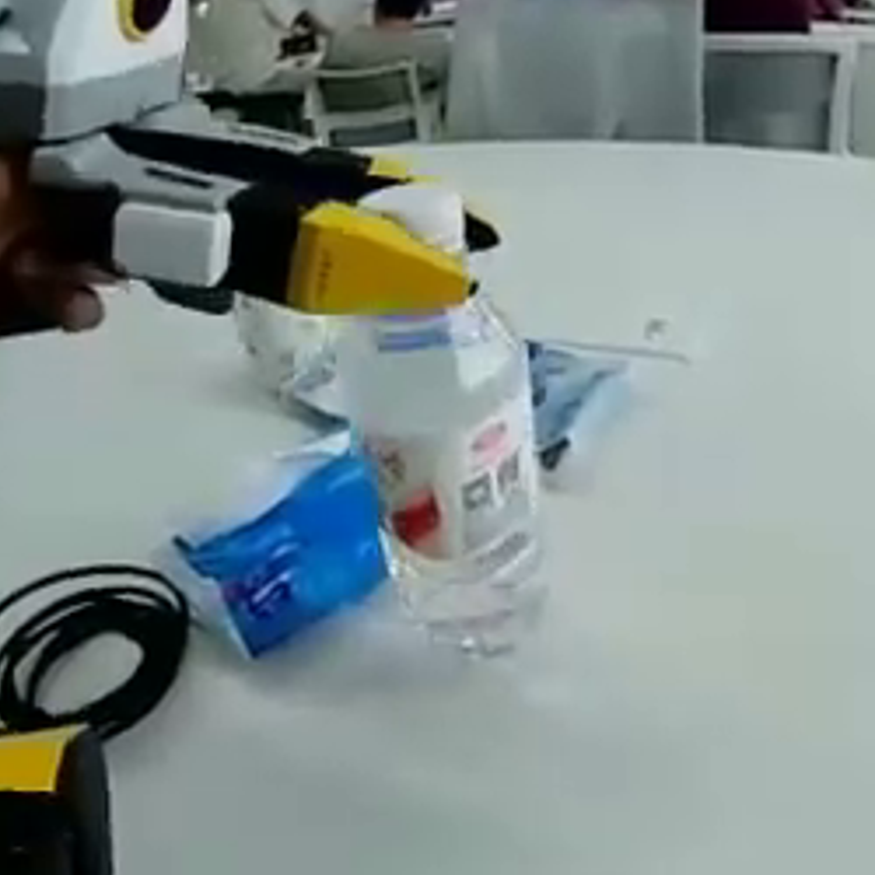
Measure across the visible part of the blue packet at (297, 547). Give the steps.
Physical span ≈ 6.1 cm
Edge pixels: (271, 505), (337, 613)
Span in the image = sqrt((337 - 271)^2 + (613 - 505)^2) = 127 px
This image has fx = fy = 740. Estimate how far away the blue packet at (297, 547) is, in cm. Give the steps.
Distance from the camera = focal length * physical span / span in the image = 740 * 6.1 / 127 = 35.5 cm
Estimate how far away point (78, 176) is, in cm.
16.6
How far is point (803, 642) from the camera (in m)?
0.29
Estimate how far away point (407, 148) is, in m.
1.22
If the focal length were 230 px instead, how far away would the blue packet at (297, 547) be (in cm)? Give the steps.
Distance from the camera = focal length * physical span / span in the image = 230 * 6.1 / 127 = 11.0 cm
